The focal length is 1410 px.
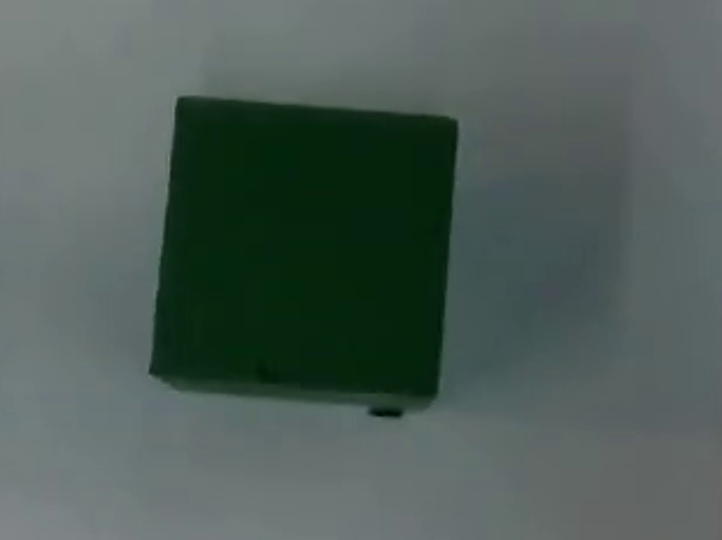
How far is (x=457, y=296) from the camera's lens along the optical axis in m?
0.29

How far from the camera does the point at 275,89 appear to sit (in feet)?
1.00

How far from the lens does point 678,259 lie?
0.972 feet

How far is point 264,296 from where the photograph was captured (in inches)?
9.56

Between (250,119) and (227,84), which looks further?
(227,84)

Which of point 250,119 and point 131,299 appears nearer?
point 250,119

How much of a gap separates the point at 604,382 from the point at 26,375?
0.12 metres

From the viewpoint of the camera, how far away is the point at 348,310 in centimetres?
24.3

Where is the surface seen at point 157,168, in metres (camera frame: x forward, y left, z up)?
(0.300, 0.043, 0.022)

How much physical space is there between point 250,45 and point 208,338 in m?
0.09

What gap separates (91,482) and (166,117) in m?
0.08

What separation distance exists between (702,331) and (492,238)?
0.152 ft

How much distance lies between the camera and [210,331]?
0.794 ft

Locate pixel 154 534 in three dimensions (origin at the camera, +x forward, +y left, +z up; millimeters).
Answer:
(286, 42, -54)

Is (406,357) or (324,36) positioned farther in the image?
(324,36)

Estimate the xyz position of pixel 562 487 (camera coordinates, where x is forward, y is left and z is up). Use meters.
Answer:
(0.288, -0.041, -0.044)

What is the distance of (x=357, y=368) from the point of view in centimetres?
24.1

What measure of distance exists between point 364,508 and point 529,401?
0.04 m

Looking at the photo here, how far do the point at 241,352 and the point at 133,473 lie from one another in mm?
60

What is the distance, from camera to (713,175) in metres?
0.30

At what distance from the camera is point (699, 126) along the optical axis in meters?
0.30
